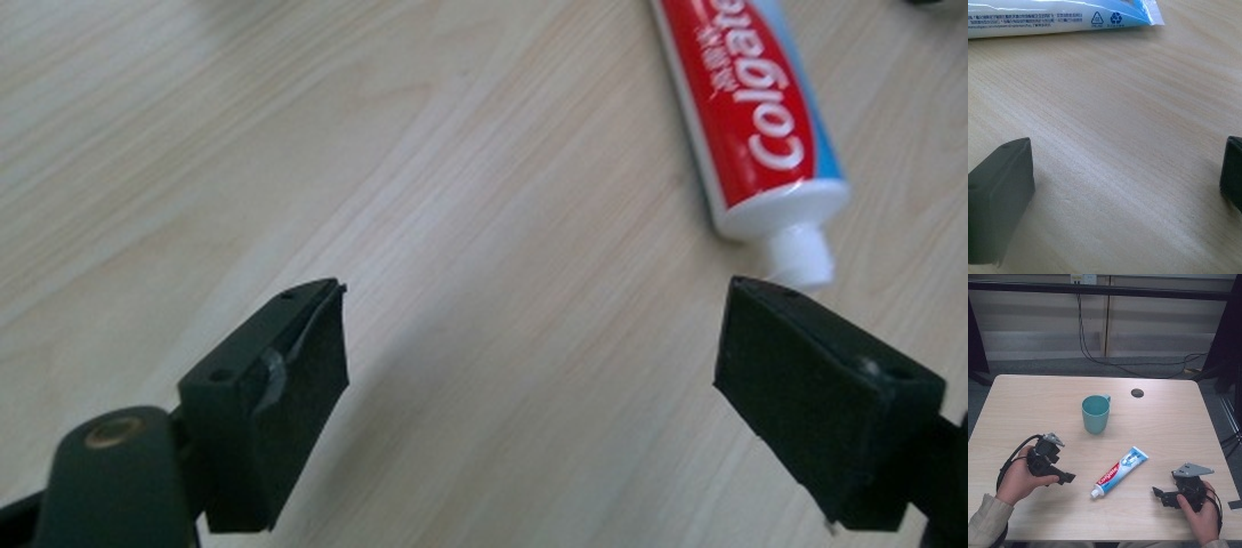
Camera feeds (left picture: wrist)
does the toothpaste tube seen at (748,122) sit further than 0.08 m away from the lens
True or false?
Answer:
true
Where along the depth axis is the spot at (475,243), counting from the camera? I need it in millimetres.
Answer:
160 mm
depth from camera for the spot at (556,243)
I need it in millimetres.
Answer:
165 mm
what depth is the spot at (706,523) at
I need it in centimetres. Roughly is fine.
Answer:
15 cm
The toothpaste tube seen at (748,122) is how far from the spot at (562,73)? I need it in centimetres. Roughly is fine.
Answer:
7 cm
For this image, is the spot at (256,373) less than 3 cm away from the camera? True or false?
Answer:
false
